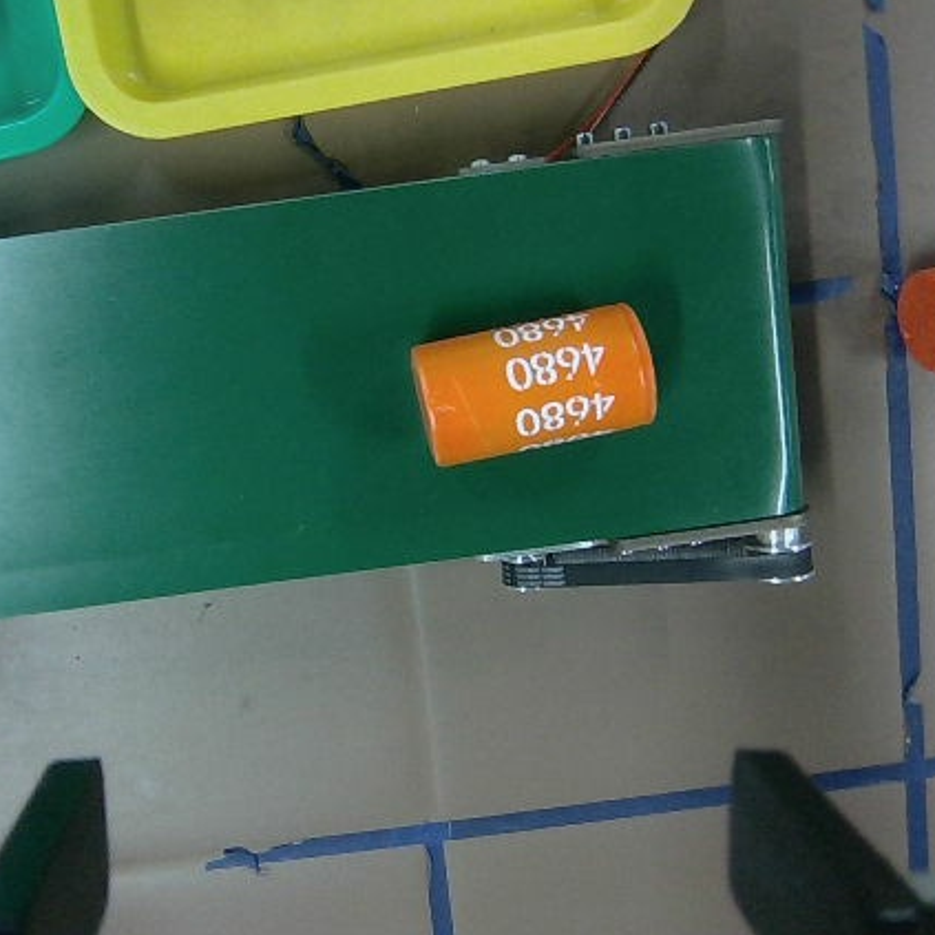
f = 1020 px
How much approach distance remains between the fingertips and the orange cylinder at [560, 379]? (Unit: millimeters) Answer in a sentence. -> Moving straight along its axis, the tool tip reaches the level of the orange cylinder at [560, 379] after 216 millimeters.
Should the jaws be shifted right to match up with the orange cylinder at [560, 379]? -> yes
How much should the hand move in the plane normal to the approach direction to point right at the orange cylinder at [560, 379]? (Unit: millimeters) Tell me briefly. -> The gripper should go 68 millimeters right and 49 millimeters up.
